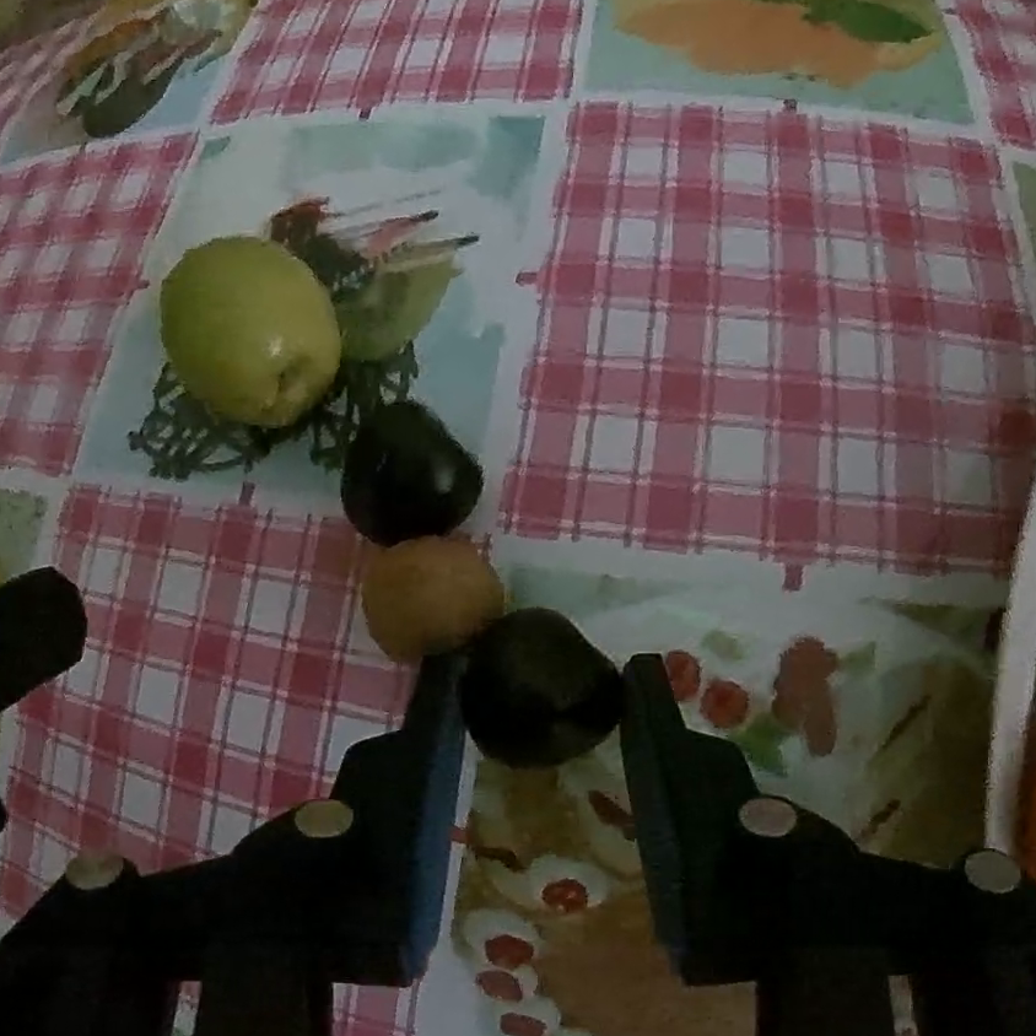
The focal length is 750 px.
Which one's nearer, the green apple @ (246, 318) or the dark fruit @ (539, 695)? the dark fruit
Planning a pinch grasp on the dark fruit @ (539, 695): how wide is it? 2.6cm
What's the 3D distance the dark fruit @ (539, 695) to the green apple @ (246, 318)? 9.4cm
